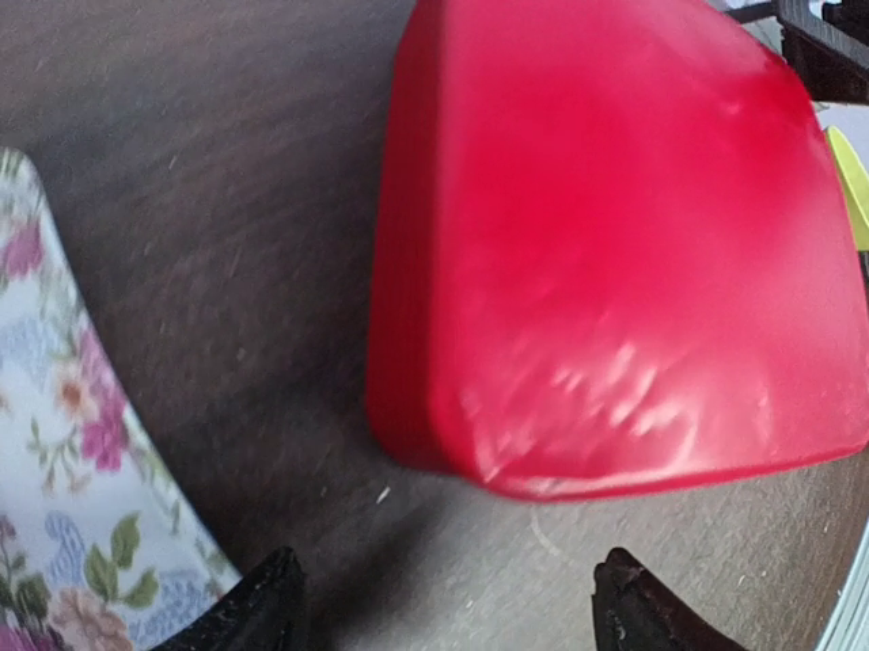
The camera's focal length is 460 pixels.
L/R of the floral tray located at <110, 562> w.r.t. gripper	left
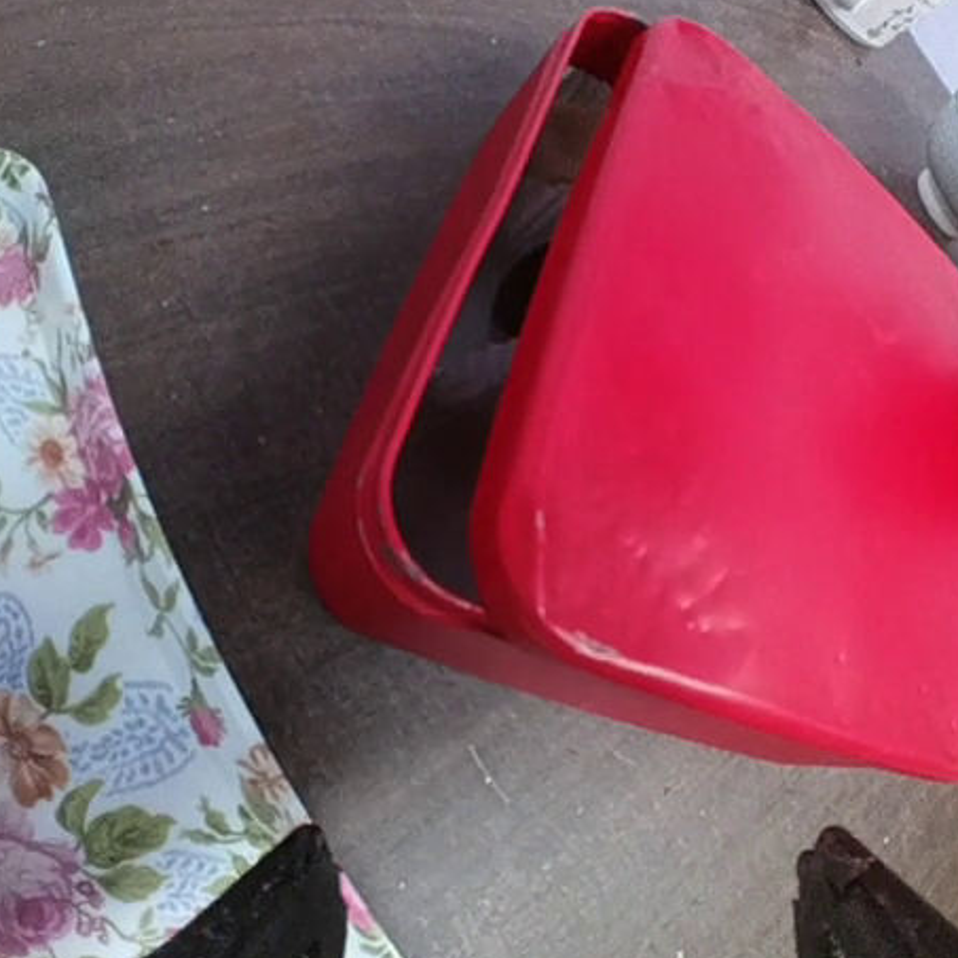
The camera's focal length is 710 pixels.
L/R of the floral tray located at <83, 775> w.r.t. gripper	left
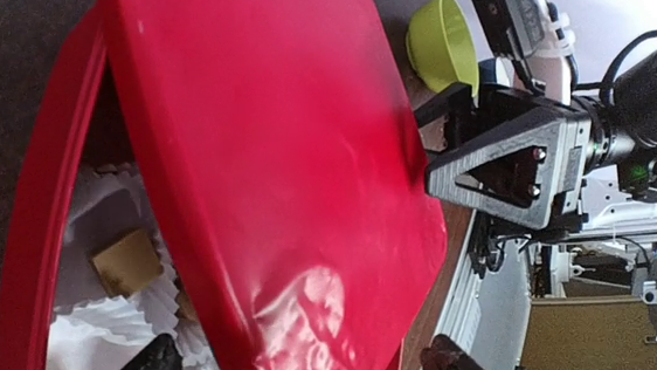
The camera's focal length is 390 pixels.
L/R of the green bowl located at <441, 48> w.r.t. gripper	right
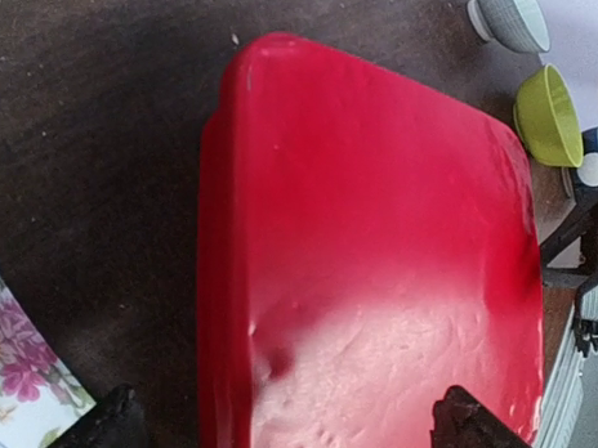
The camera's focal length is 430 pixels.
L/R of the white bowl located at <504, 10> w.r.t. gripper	right
